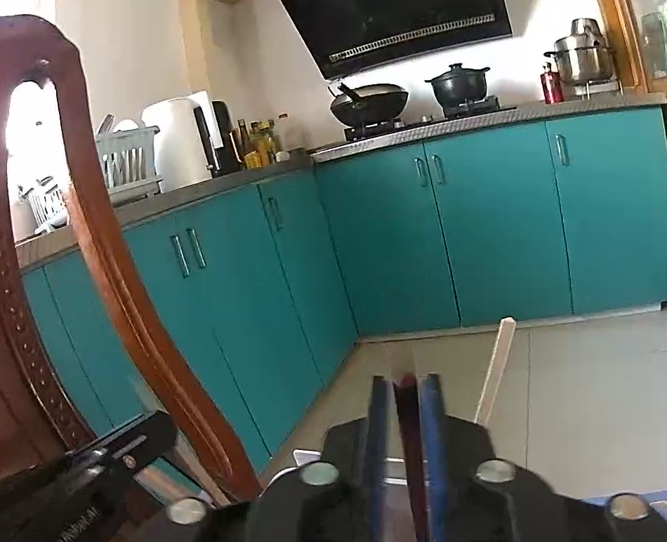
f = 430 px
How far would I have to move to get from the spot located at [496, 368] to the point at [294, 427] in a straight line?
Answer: 4 ft
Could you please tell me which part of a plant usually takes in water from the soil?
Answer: The roots
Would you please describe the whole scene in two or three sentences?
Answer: The view is tilted and shows a room with teal cabinets running along two walls beneath a countertop. Cookware, bottles and a dish rack stand on the counter, with a black range hood above. A dark gripper is in the foreground, and a carved brown frame rises on the left.
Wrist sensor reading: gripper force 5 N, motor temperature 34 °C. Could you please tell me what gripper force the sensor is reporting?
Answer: The reported gripper force is 5 N.
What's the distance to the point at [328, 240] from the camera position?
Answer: 5 ft
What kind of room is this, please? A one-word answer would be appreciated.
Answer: Kitchen
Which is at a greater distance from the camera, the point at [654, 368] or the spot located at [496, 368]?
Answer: the point at [654, 368]
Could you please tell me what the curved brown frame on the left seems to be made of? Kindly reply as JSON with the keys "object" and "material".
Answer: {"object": "curved brown frame", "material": "wood"}
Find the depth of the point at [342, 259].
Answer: 5 ft
